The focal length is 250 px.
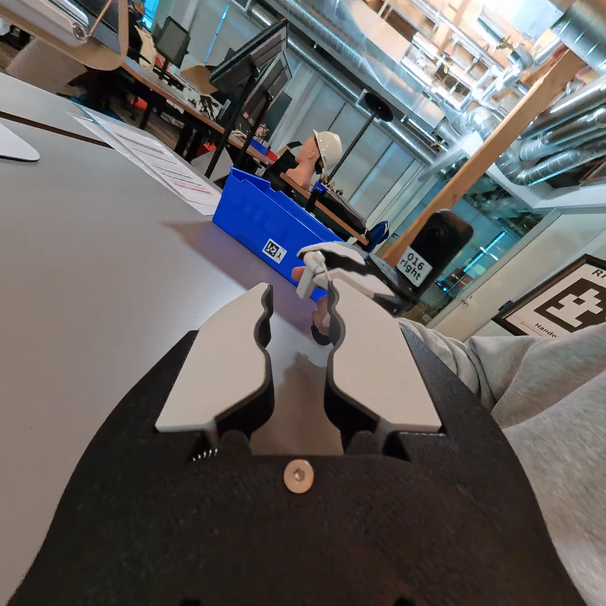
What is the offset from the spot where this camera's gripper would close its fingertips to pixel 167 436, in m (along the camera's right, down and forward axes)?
(-0.031, 0.041, -0.083)

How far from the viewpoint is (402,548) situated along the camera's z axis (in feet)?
0.135

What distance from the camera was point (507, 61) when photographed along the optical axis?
9.163 ft

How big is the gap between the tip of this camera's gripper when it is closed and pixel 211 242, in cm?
31.8

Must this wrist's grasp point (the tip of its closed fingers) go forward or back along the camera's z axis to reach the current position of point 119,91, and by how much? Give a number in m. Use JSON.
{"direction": "forward", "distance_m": 2.187}

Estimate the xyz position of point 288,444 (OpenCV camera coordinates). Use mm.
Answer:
(-12, 116, 208)

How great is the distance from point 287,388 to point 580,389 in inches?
11.31

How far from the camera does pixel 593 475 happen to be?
0.205 m

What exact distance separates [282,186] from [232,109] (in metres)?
1.587

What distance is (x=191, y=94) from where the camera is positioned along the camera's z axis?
2.458 m

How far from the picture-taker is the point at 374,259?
0.289 metres

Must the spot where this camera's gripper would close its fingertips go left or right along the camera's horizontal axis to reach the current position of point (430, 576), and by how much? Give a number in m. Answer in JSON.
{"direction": "right", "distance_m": 0.021}

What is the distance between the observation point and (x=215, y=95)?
164.99 inches

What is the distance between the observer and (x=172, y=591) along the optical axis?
1.47 inches

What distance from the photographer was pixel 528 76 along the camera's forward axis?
2752mm

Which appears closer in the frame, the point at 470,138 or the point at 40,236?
the point at 40,236

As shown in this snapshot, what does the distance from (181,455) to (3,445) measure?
126 millimetres

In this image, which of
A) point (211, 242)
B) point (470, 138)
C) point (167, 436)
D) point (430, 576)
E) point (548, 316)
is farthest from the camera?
point (470, 138)

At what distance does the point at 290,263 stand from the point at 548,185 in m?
4.742

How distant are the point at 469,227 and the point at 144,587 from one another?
29.9 centimetres

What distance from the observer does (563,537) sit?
192 millimetres

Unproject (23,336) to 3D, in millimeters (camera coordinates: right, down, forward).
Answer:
(-166, 20, 151)

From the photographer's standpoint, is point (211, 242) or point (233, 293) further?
point (211, 242)

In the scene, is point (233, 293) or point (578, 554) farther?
point (233, 293)

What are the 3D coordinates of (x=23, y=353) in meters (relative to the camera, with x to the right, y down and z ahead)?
(-0.159, 0.029, 0.145)

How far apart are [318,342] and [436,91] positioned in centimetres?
480.2

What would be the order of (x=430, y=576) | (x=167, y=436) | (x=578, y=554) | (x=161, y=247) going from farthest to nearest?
(x=161, y=247)
(x=578, y=554)
(x=167, y=436)
(x=430, y=576)
